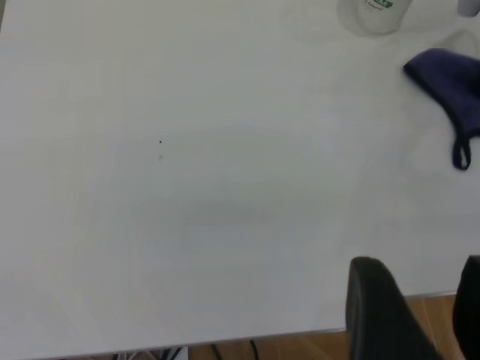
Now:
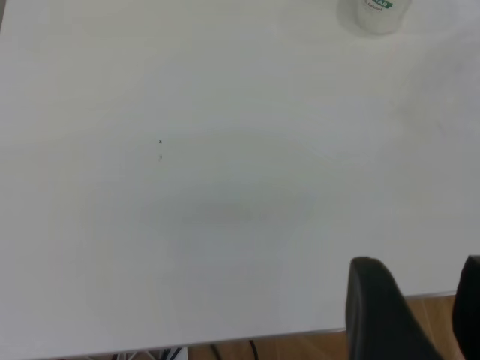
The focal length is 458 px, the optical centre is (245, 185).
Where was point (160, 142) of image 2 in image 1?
[160, 142]
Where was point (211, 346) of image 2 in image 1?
[212, 347]
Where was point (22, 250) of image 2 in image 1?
[21, 250]
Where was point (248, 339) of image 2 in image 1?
[249, 339]
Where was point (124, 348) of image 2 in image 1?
[124, 348]
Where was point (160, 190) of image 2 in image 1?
[160, 190]
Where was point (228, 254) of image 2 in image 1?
[228, 254]
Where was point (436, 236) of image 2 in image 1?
[437, 236]
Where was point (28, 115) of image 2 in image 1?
[28, 115]
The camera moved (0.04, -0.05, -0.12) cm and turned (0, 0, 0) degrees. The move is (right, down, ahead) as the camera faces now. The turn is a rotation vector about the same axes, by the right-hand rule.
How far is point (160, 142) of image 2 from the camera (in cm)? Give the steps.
In image 1: (160, 142)
Lens distortion: small
With the camera's turn undone = (160, 142) rotated by (0, 0, 0) degrees = (160, 142)
Shift in x = 160 - 160 = 0 px, too small to triangulate
Depth ~ 55.7 cm
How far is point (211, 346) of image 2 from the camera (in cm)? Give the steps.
In image 1: (212, 347)
Lens distortion: small
With the camera's turn undone = (212, 347) rotated by (0, 0, 0) degrees = (212, 347)
Shift in x = 212 - 211 = 1 px, too small to triangulate
Depth ~ 46.9 cm
